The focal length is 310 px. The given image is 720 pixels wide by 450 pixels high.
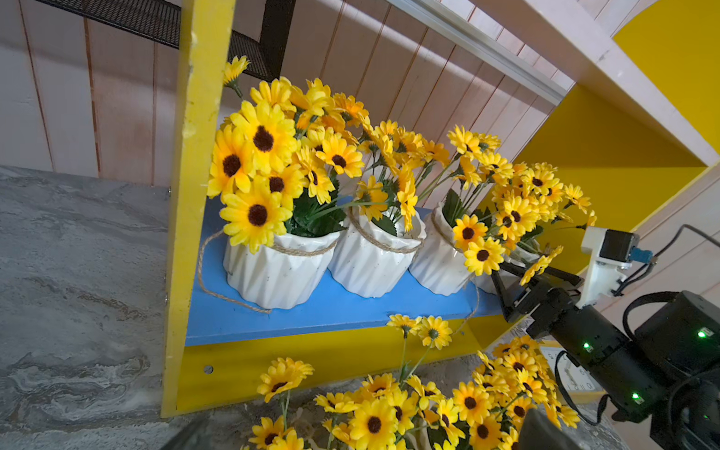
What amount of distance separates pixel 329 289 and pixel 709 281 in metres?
0.728

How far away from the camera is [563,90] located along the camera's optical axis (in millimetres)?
670

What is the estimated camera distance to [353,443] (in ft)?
0.734

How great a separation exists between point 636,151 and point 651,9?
0.167 meters

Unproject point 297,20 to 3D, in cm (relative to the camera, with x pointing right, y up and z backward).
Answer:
(-8.5, 25.9, -44.7)

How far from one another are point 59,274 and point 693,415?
66.4 centimetres

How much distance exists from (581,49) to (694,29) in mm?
348

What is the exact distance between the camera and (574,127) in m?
0.456

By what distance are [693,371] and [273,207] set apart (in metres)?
0.391

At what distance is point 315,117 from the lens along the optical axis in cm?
23.0

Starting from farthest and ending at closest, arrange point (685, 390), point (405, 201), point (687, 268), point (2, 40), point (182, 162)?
point (687, 268) > point (2, 40) > point (685, 390) > point (405, 201) > point (182, 162)

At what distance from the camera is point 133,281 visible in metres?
0.383

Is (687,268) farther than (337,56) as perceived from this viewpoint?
Yes

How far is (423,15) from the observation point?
0.463 meters

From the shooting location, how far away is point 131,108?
43.6cm

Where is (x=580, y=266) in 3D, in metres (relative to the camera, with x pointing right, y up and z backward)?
(0.312, -0.056, -0.429)

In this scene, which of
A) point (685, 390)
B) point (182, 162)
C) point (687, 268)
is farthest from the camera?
point (687, 268)

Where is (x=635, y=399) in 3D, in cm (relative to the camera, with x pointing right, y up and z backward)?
(28.1, -16.7, -29.8)

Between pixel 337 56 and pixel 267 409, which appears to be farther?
pixel 337 56

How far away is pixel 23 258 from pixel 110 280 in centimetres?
8.5

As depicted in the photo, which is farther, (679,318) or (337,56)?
(337,56)

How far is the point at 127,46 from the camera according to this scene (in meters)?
0.397

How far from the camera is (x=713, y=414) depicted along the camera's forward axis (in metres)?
0.263
